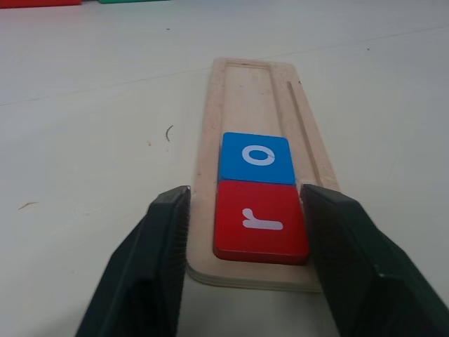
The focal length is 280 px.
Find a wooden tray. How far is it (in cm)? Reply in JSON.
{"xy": [255, 96], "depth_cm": 17.4}
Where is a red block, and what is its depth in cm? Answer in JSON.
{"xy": [259, 219], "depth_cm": 9.9}
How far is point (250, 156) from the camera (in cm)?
12.4
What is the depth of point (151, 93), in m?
0.17
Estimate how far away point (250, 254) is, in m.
0.09
